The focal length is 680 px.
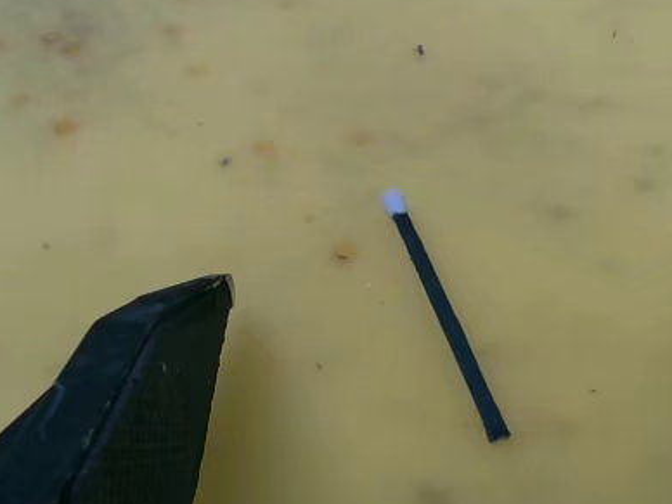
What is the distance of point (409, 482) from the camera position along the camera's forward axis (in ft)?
0.300

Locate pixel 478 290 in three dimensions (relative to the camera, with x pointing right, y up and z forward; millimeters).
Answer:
(23, -6, 109)

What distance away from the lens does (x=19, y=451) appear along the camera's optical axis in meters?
0.065

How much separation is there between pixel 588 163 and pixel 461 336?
0.046m

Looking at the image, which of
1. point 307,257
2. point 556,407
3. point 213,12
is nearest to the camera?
point 556,407

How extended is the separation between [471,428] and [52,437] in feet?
0.178

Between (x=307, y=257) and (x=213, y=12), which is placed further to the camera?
(x=213, y=12)

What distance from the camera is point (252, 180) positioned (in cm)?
13.1

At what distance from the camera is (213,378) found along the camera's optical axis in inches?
4.02

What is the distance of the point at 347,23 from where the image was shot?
6.34 inches

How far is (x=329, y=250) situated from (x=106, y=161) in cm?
5.2

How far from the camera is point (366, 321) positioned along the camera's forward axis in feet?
0.354

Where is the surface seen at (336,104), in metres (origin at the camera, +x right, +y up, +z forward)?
(0.000, 0.031, 0.142)

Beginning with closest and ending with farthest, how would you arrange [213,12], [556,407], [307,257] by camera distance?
[556,407] < [307,257] < [213,12]

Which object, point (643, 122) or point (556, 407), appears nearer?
point (556, 407)

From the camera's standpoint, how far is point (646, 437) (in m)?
0.090

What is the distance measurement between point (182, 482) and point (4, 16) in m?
0.141

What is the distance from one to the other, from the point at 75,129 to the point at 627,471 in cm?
12.3

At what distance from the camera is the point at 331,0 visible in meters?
0.167

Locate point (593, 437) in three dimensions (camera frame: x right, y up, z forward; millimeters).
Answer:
(36, -26, 91)

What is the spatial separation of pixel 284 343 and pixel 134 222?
0.132 ft

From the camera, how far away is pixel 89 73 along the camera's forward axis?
15.8 cm
